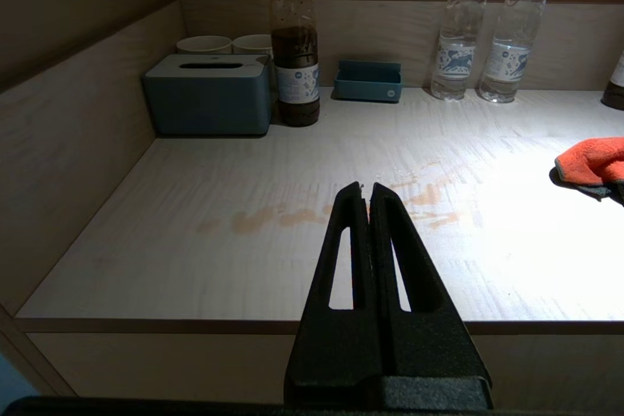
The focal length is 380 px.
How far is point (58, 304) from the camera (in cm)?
32.4
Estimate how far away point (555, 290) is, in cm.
33.9
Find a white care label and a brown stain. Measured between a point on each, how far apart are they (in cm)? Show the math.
White care label: at (296, 79), depth ≈ 53.5 cm
Brown stain: at (246, 222), depth ≈ 40.9 cm
Gap in the image plane ≈ 20.1 cm
Depth gap = 53.5 − 40.9 = 12.6 cm
Straight-line distance = √(gap in the image plane² + depth gap²) = √(20.1² + 12.6²) = 23.7 cm
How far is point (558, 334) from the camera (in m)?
0.324
